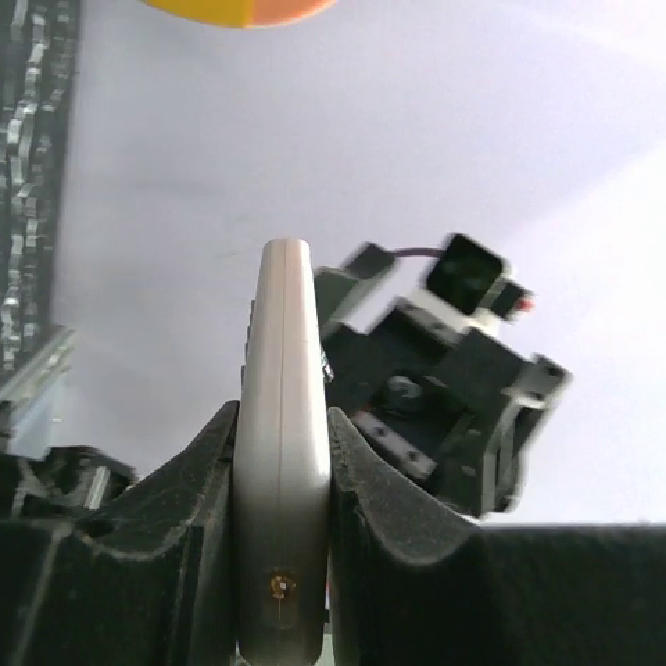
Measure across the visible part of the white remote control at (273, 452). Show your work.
Real span ≈ 1.6 cm
Edge pixels: (235, 452), (329, 452)
Span in the image = 329 - 235 = 94 px
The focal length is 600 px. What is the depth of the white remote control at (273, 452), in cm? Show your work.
Distance = focal length × real span / span in the image = 600 × 1.6 / 94 = 10.2 cm
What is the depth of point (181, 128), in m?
0.706
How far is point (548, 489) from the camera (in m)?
0.872
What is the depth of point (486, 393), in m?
0.318
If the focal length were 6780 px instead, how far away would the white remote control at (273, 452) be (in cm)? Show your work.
Distance = focal length × real span / span in the image = 6780 × 1.6 / 94 = 115.4 cm
